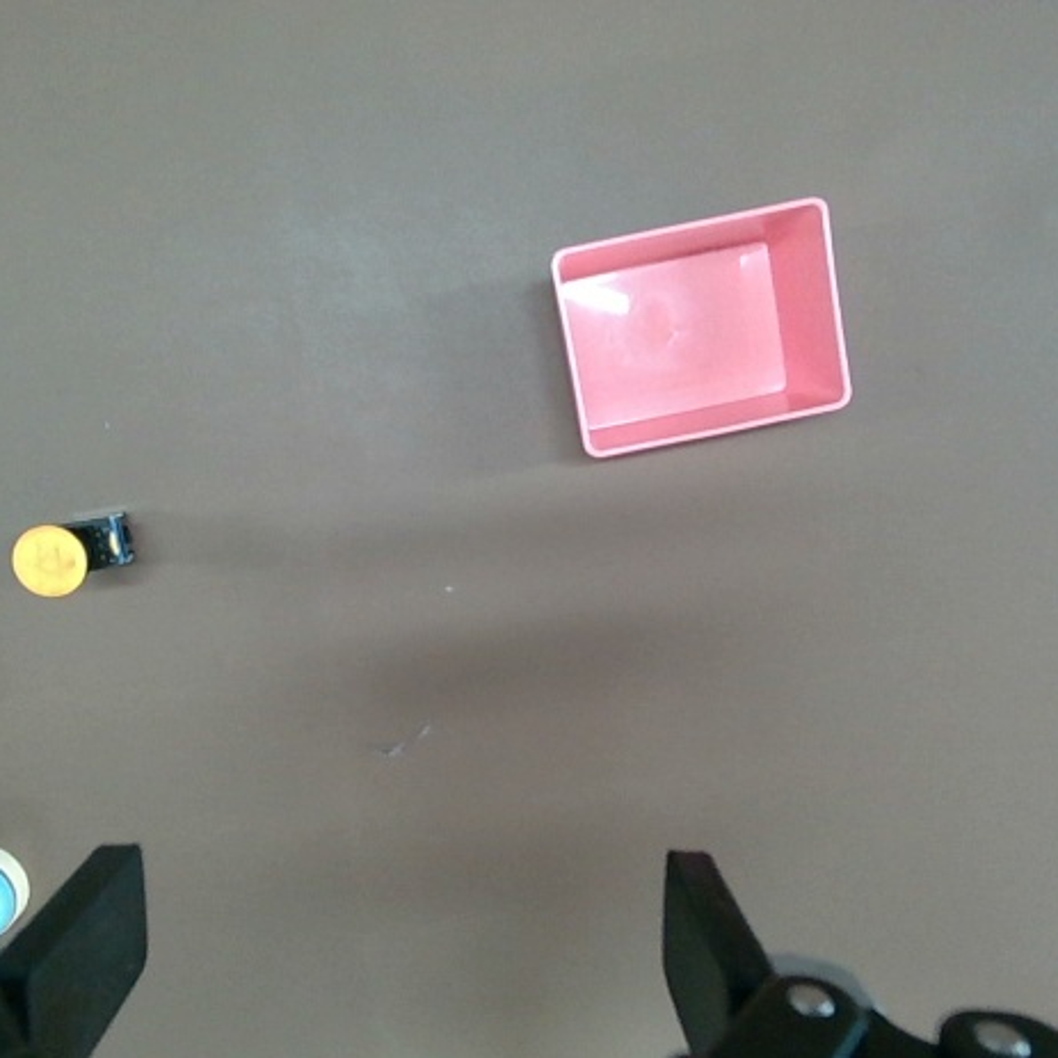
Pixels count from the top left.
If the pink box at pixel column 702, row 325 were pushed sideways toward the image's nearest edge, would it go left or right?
right
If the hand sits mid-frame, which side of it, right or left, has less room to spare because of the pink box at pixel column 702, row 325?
right
